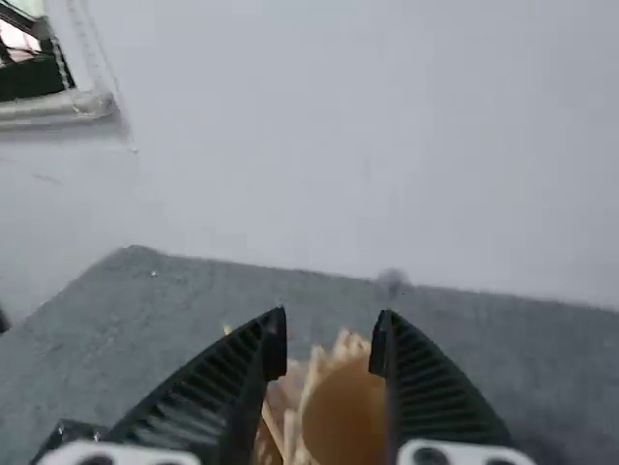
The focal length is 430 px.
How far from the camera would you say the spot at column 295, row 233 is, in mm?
~578 mm
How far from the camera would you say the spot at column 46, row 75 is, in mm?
~604 mm
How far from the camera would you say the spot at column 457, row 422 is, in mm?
~82 mm
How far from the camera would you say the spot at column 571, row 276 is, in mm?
~448 mm
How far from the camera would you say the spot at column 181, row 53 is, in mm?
~490 mm
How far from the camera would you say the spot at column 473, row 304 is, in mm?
~475 mm
